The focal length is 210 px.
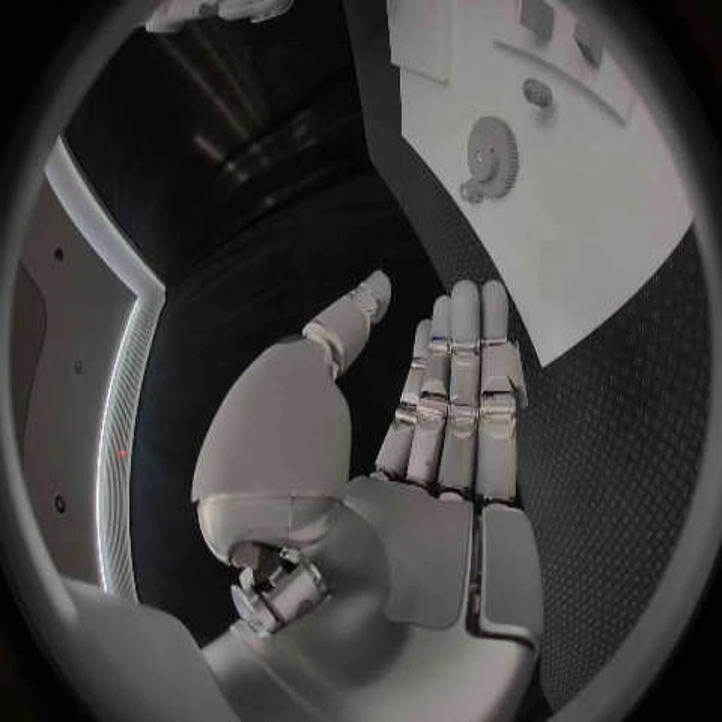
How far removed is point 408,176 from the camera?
0.284 meters

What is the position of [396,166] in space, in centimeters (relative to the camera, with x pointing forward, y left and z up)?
(31.1, -5.8, 28.7)

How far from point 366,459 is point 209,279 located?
104.6cm

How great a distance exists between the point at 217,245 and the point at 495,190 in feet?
4.578

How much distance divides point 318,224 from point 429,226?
0.702 meters

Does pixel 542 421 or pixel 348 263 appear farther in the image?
pixel 348 263

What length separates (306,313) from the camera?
25.43 inches

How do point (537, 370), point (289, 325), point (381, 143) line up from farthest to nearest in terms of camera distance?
1. point (289, 325)
2. point (381, 143)
3. point (537, 370)

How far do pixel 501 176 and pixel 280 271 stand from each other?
79.2 centimetres

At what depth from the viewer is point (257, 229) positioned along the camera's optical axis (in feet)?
3.085

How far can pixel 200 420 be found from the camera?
0.564 metres

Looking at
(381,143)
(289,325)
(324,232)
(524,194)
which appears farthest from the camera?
(324,232)

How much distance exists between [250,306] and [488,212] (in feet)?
2.572

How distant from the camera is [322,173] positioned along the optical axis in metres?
0.902

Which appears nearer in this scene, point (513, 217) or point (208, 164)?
point (513, 217)

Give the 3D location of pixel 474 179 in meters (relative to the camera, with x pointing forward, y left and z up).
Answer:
(0.136, -0.094, 0.125)

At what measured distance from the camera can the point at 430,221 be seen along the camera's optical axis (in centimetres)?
27.3

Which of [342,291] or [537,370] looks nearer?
[537,370]

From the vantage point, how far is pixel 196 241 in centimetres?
94.8

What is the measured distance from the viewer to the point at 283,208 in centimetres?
96.9

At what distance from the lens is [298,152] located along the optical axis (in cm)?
80.4

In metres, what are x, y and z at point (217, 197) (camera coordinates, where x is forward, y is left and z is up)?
(0.836, 0.821, 0.735)

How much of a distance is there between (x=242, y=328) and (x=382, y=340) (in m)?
0.503
